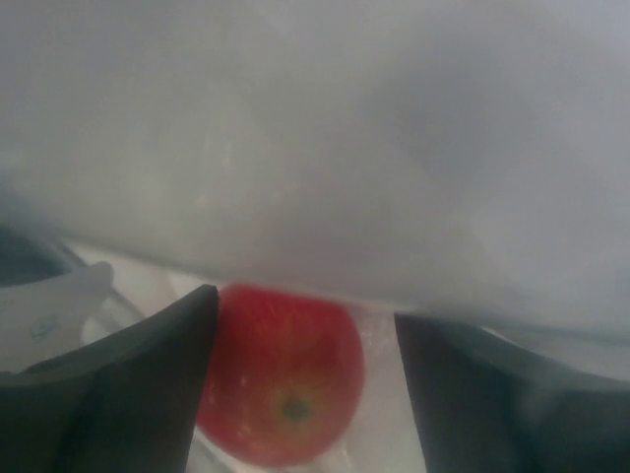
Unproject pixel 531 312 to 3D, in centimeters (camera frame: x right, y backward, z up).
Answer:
(10.5, -18.6, -3.6)

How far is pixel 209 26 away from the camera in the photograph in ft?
0.585

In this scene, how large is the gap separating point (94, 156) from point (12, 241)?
0.245ft

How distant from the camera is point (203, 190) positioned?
0.200 meters

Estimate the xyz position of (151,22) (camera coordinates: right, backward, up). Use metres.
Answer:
(-0.078, -0.183, 0.104)

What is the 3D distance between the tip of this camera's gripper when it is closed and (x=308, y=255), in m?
0.047

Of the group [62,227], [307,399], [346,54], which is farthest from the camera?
[62,227]

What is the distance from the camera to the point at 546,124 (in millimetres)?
163

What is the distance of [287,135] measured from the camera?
0.183m

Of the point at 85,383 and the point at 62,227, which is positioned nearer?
the point at 85,383

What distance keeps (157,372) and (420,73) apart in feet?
0.503

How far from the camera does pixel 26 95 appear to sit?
8.08 inches

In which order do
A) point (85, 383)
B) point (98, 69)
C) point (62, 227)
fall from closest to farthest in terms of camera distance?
point (85, 383), point (98, 69), point (62, 227)

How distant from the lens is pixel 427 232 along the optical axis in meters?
0.183

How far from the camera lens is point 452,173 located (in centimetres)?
17.5

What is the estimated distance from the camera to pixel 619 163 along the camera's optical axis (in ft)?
0.531

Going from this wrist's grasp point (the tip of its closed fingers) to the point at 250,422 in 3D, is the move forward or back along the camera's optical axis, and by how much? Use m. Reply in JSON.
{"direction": "back", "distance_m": 0.022}

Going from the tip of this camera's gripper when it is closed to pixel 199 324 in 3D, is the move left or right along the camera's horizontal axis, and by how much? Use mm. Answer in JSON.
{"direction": "left", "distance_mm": 33}

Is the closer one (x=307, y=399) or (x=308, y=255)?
(x=307, y=399)

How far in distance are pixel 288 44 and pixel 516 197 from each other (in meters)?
0.124

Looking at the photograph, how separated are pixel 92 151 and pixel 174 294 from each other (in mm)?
90

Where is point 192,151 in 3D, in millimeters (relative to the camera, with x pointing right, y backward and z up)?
(-62, -196, 45)

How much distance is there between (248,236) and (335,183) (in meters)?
0.053

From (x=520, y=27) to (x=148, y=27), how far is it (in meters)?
0.167

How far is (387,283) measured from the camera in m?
0.192

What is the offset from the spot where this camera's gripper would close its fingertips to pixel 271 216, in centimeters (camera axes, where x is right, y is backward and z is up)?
(-1.8, -4.6, 3.2)

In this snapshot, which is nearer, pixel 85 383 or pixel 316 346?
pixel 85 383
